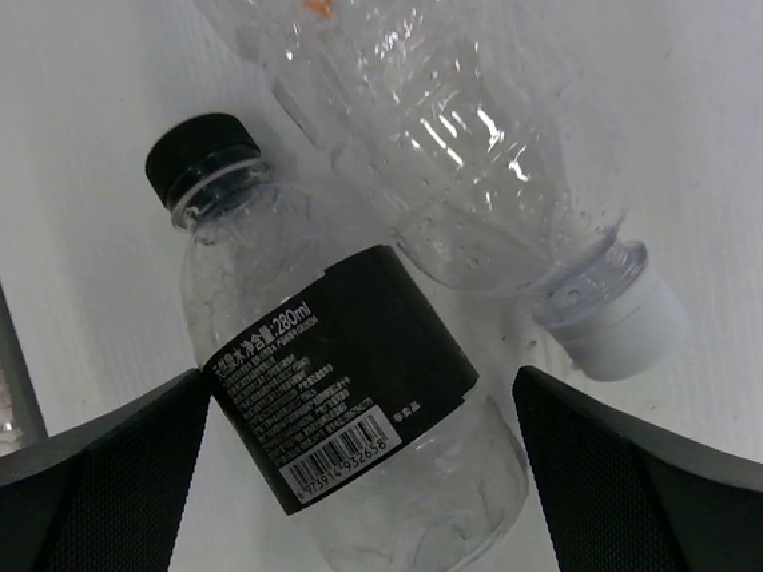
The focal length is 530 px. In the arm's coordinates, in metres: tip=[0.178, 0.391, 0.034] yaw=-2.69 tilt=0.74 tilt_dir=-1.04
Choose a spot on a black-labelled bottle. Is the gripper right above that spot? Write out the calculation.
Black-labelled bottle: at (349, 405)
Going straight down, the gripper lands at: (361, 369)
Error right in the image ≈ 0.000 m
Error up in the image ≈ 0.001 m
Image right, in the arm's axes = (cos(yaw), sin(yaw)) = (cos(-2.69), sin(-2.69)) = (-0.900, -0.436)
Image up, in the arm's axes = (-sin(yaw), cos(yaw)) = (0.436, -0.900)
Move = error right × image right + error up × image up = 0.000 × (-0.900, -0.436) + 0.001 × (0.436, -0.900) = (0.000, -0.001) m
New position = tip + move = (0.178, 0.391) + (0.000, -0.001) = (0.178, 0.390) m
Length of the move = √(0.000² + (-0.001)²) = 0.001 m
Lined up (within 0.02 m)? 0.001 < 0.02, so yes
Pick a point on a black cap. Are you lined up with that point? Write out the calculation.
Black cap: at (203, 151)
Going straight down, the gripper lands at: (361, 369)
Error right in the image ≈ -0.042 m
Error up in the image ≈ 0.060 m
Image right, in the arm's axes = (cos(yaw), sin(yaw)) = (cos(-2.69), sin(-2.69)) = (-0.900, -0.436)
Image up, in the arm's axes = (-sin(yaw), cos(yaw)) = (0.436, -0.900)
Move = error right × image right + error up × image up = -0.042 × (-0.900, -0.436) + 0.060 × (0.436, -0.900) = (0.064, -0.036) m
New position = tip + move = (0.178, 0.391) + (0.064, -0.036) = (0.242, 0.355) m
Length of the move = √(0.064² + (-0.036)²) = 0.073 m
Lined up (within 0.02 m)? 0.073 ≥ 0.02, so no
